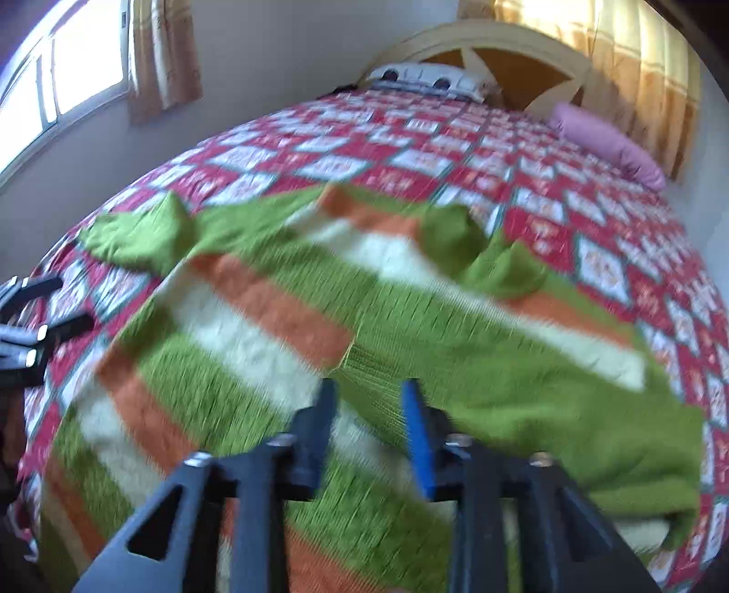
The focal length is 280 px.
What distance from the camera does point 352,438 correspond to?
129 mm

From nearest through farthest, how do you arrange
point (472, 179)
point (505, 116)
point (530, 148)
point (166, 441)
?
point (166, 441)
point (472, 179)
point (530, 148)
point (505, 116)

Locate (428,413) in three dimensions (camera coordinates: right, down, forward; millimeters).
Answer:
(22, 35, 93)

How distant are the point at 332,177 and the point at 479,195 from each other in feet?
0.613

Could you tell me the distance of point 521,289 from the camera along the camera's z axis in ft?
0.673

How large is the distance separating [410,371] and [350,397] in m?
0.036

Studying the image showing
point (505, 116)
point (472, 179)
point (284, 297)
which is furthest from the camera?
point (505, 116)

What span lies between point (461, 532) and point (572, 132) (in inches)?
47.39

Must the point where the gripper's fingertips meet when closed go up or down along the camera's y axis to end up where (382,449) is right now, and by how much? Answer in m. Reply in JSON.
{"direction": "down", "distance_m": 0.030}

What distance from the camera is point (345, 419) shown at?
13.6cm

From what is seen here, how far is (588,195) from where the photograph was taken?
374 millimetres

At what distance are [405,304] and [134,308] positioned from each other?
0.245m

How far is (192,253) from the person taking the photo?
0.674 ft

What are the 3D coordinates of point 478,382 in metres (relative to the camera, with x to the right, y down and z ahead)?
(0.062, 0.038, 0.144)

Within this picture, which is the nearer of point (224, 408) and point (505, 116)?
point (224, 408)

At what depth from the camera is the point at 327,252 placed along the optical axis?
227 millimetres

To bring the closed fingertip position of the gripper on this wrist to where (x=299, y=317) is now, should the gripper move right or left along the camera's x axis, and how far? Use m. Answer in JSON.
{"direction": "left", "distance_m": 0.047}

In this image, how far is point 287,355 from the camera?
165 mm

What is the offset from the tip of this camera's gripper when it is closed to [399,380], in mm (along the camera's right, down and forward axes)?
(17, -1, 18)

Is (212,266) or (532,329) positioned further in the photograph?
(212,266)

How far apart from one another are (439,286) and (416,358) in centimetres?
5.9

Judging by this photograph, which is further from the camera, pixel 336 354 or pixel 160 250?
pixel 160 250

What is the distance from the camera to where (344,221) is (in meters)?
0.251

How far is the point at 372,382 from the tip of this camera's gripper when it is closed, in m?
0.016

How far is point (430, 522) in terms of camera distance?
0.099m

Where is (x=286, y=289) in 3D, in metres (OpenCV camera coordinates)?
(-0.060, -0.018, 0.204)

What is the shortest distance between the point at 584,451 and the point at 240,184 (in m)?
0.461
